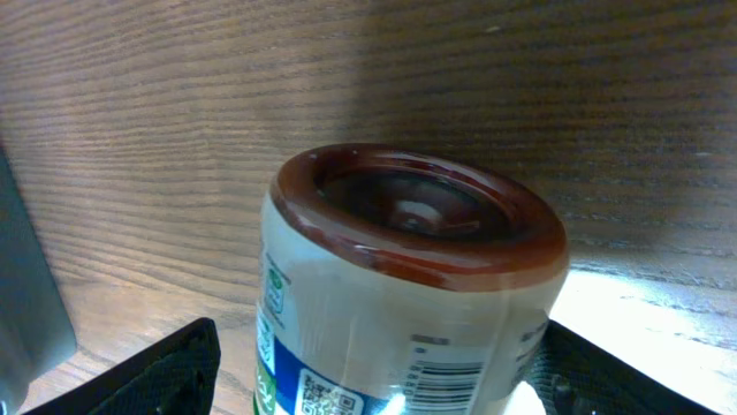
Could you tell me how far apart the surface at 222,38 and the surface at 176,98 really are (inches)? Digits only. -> 1.4
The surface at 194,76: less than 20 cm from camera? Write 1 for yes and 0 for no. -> 1
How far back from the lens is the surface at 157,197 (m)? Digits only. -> 0.173
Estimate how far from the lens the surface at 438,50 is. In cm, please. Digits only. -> 10.3
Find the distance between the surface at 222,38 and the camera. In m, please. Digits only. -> 0.130
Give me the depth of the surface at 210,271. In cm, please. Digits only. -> 17.5
